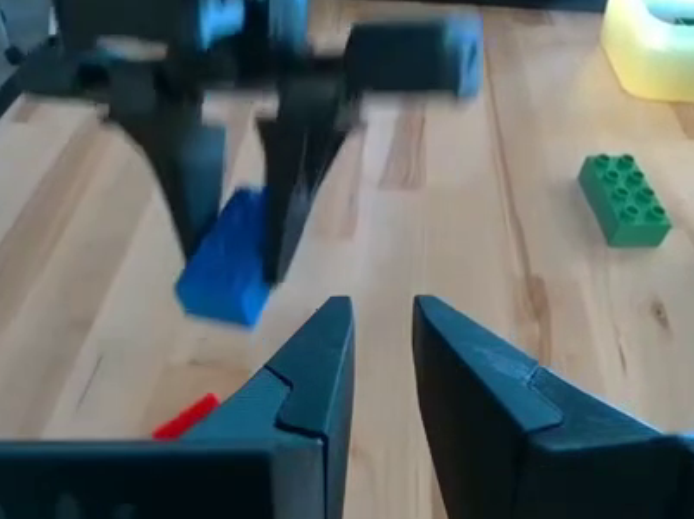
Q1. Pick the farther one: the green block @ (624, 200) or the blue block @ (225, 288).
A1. green block

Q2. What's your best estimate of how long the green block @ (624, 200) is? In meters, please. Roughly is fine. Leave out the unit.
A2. 0.06

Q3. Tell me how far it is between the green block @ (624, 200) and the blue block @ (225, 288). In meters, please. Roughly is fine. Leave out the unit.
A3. 0.25

